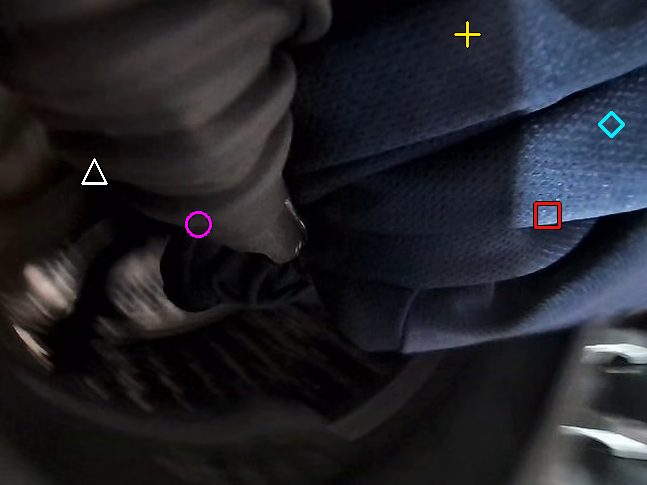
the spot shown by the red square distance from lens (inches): 2.6
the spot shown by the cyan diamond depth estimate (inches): 2.3
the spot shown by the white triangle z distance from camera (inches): 2.6
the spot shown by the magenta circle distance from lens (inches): 2.9
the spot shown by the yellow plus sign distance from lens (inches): 2.1
